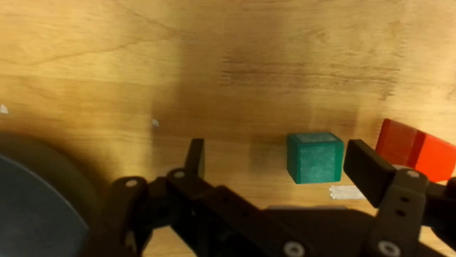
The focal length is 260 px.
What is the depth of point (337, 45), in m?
0.19
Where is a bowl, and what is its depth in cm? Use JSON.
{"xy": [36, 214], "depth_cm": 20.5}
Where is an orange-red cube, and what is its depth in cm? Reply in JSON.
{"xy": [436, 154], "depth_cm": 17.5}
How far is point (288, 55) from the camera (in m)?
0.19
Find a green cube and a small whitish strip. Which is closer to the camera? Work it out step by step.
Green cube: at (317, 159), depth ≈ 18.4 cm
Small whitish strip: at (345, 192), depth ≈ 22.4 cm
Depths: 18.4 < 22.4
Closer: green cube
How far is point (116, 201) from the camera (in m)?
0.10
